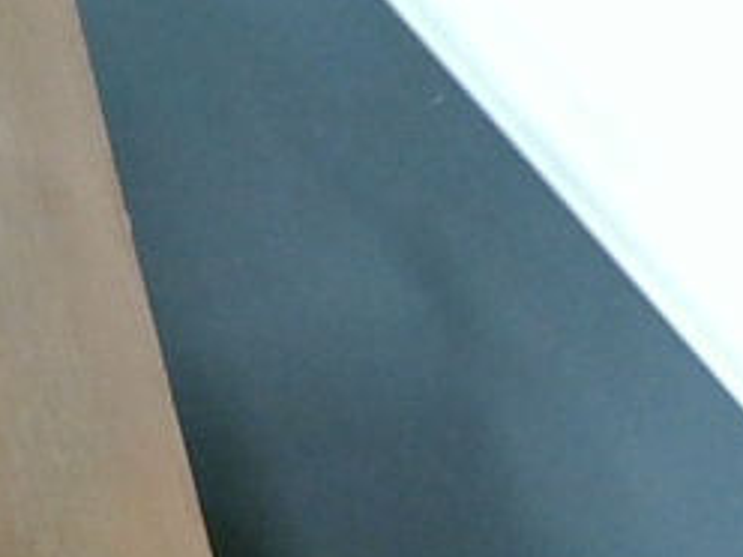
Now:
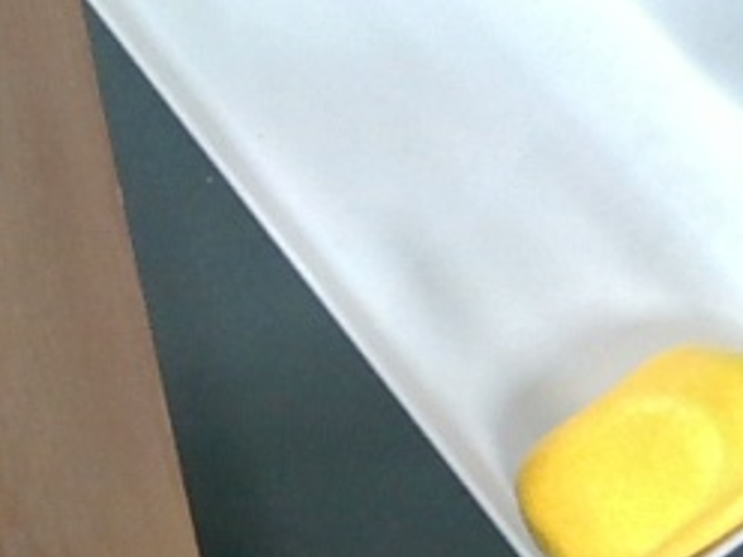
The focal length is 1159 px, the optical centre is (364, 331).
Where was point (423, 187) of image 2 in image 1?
[717, 104]
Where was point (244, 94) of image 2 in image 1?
[496, 12]
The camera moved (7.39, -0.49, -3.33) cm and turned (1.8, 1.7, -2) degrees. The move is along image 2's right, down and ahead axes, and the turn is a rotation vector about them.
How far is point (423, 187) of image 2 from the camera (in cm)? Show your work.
Match in image 1: (717, 104)
Lens distortion: small
With the camera's turn undone = (717, 104) rotated by (-1.8, -1.7, 2) degrees = (685, 155)
Disparity in x = 685 - 423 = 262 px
Pixels from centre = 685 - 364 = 321 px
Depth = (focal length * move right - pixels from centre * move ahead) / disparity = (1159 * 7.39 - 321 * (-3.33)) / 262 = (8565.01 - (-1068.93)) / 262 = 9633.94 / 262 = 36.8 cm
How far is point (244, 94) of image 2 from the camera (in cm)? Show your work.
Match in image 1: (496, 12)
Lens distortion: small
With the camera's turn undone = (496, 12) rotated by (-1.8, -1.7, 2) degrees = (471, 56)
Disparity in x = 471 - 244 = 227 px
Pixels from centre = 471 - 364 = 107 px
Depth = (focal length * move right - pixels from centre * move ahead) / disparity = (1159 * 7.39 - 107 * (-3.33)) / 227 = (8565.01 - (-356.31)) / 227 = 8921.32 / 227 = 39.3 cm
